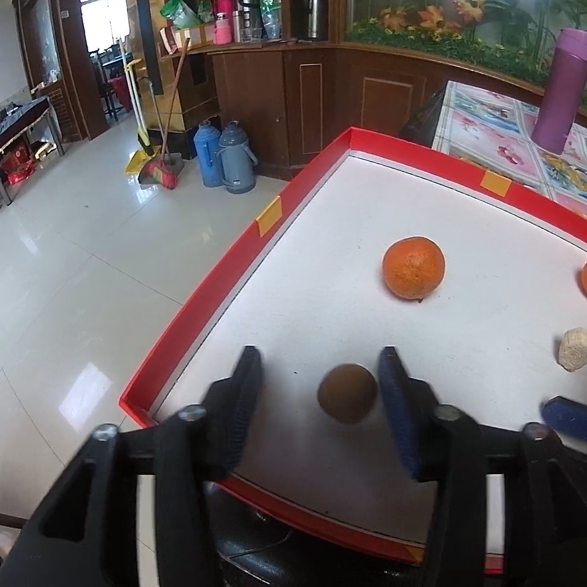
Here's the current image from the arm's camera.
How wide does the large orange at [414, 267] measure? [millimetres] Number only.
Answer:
35
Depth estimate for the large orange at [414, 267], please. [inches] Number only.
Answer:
5.7
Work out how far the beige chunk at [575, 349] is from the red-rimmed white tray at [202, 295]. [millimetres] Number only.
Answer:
203
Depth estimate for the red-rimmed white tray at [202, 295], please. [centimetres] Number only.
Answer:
13.6
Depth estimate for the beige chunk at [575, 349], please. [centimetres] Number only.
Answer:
13.0
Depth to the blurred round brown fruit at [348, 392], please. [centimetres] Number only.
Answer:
11.3
